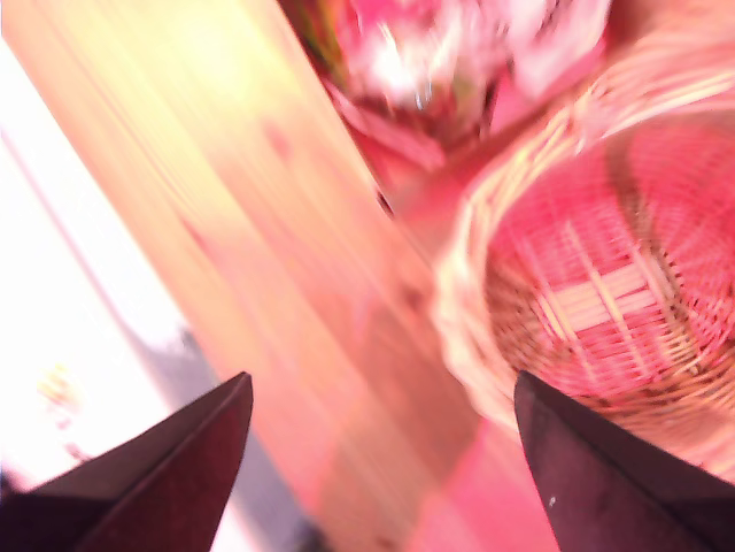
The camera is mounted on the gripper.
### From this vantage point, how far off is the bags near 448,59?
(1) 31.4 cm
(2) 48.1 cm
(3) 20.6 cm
1

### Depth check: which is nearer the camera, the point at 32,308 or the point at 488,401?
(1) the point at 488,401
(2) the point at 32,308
1

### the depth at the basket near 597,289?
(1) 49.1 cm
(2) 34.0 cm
2

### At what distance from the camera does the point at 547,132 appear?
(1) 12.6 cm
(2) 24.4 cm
2

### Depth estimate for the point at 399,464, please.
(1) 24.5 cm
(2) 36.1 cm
2

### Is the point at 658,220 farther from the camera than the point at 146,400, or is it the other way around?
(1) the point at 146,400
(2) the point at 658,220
1

